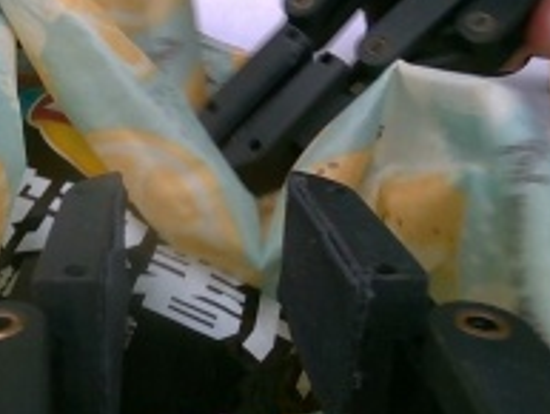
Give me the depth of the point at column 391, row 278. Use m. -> Its depth is about 0.08 meters.
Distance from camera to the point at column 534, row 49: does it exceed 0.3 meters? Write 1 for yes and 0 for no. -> 0
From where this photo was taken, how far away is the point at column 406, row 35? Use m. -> Estimated at 0.16 meters.
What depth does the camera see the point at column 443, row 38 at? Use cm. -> It's roughly 16 centimeters from the lens.
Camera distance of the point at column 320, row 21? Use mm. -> I'd say 174 millimeters.
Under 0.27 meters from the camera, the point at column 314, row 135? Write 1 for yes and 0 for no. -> 1
